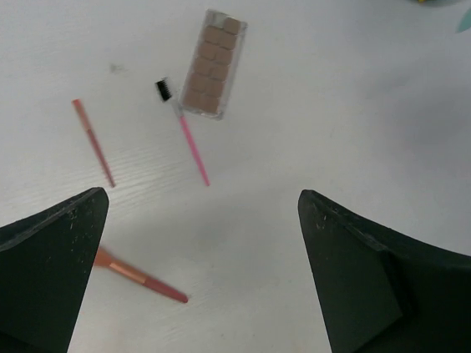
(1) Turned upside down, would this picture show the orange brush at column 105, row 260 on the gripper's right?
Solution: yes
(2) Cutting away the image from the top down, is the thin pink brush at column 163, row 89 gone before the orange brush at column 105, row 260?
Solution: yes
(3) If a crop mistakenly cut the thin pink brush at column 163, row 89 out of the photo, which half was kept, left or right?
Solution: right
